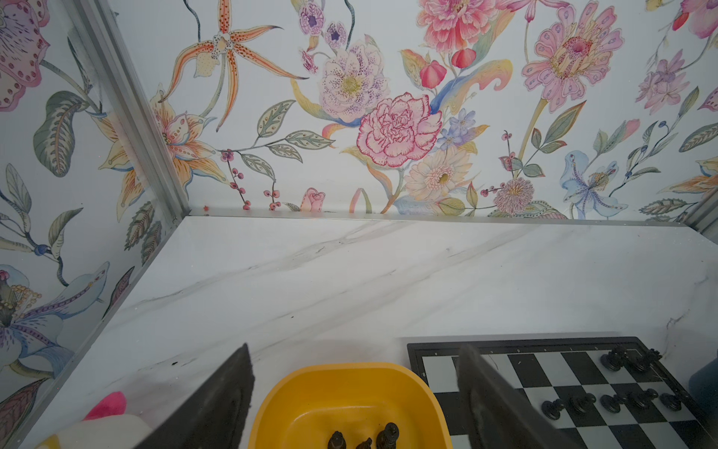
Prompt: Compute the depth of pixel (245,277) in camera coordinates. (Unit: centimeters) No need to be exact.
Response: Depth: 40 cm.

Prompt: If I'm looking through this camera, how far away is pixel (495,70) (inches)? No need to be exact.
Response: Estimated at 17 in.

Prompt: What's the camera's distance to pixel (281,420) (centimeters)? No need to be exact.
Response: Depth: 24 cm.

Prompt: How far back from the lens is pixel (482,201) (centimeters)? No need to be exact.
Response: I'd say 58 cm.

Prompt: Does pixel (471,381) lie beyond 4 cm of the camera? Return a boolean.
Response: true

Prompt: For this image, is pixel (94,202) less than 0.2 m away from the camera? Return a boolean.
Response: false

